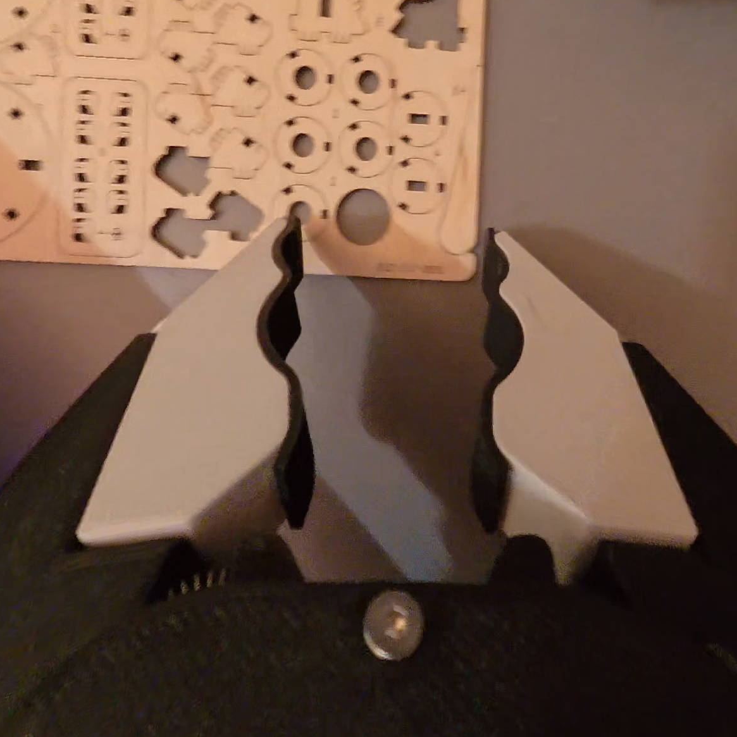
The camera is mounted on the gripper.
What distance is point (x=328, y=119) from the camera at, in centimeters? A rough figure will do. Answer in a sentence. In camera coordinates, point (x=328, y=119) has a depth of 15cm.
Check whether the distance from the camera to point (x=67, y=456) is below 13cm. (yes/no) Yes.
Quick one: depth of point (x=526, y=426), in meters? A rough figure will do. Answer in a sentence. Point (x=526, y=426) sits 0.08m from the camera.
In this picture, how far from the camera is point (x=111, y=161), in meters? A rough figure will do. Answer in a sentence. Relative to the camera, point (x=111, y=161) sits at a depth of 0.15m.
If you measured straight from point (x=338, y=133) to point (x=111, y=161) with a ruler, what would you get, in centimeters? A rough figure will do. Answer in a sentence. As the crow flies, point (x=338, y=133) to point (x=111, y=161) is 7cm.
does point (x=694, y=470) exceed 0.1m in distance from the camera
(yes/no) No.
